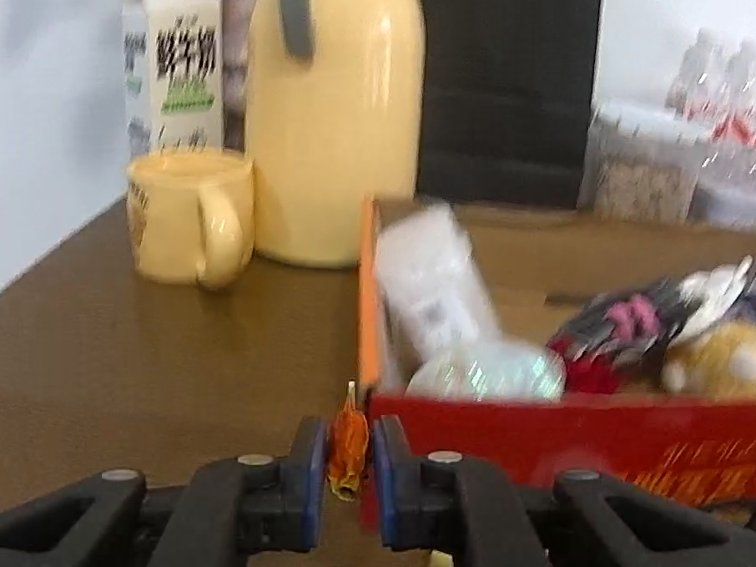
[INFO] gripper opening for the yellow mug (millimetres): 94
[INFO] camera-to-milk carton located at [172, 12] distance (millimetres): 490
